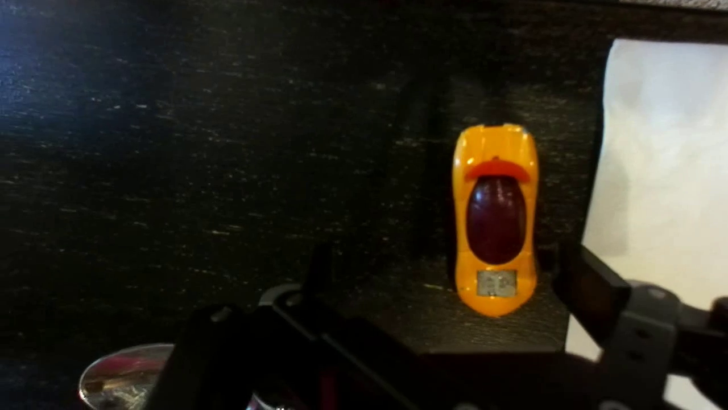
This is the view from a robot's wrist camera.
Give me the width of the orange-yellow toy car @ (495, 285), please. (in cm)
Answer: 2.8
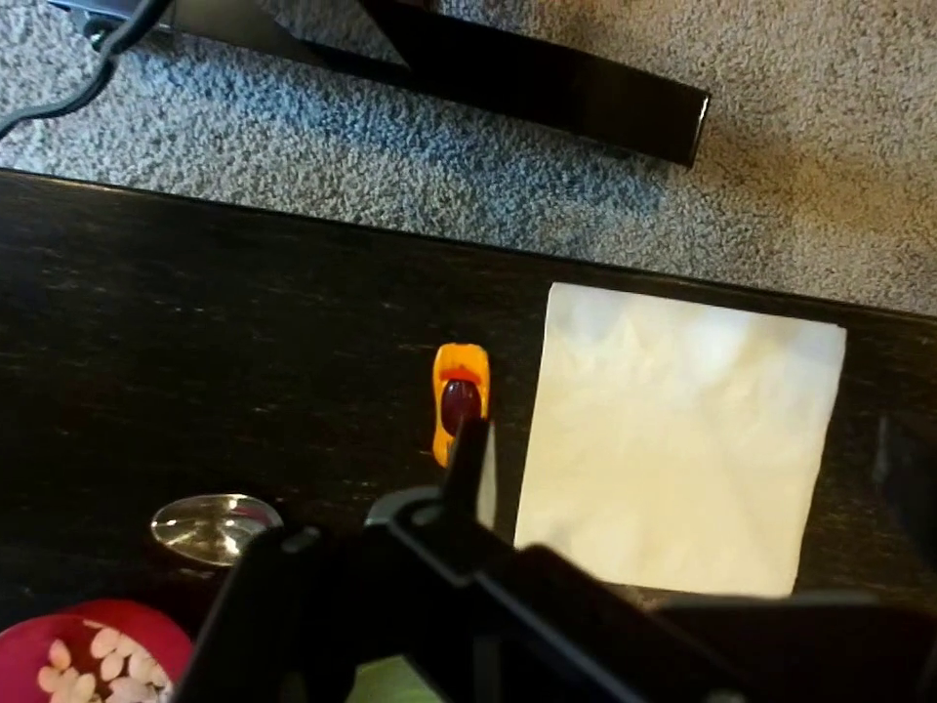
Give me the width of the white sheet @ (686, 431), please. (in cm)
Answer: 16.5
